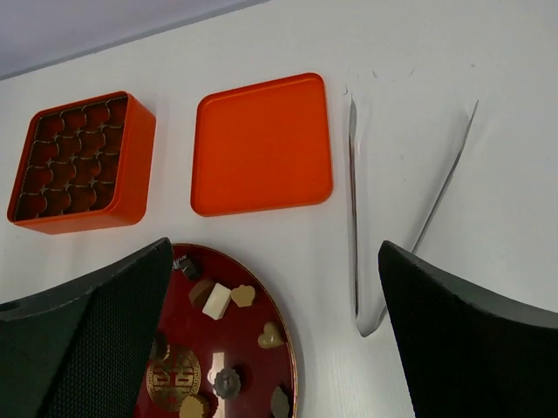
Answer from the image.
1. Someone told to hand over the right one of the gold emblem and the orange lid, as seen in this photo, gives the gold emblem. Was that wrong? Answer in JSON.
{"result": "yes"}
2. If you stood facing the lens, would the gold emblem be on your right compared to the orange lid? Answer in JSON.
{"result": "yes"}
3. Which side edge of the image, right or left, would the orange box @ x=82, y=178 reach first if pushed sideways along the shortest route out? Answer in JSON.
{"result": "left"}
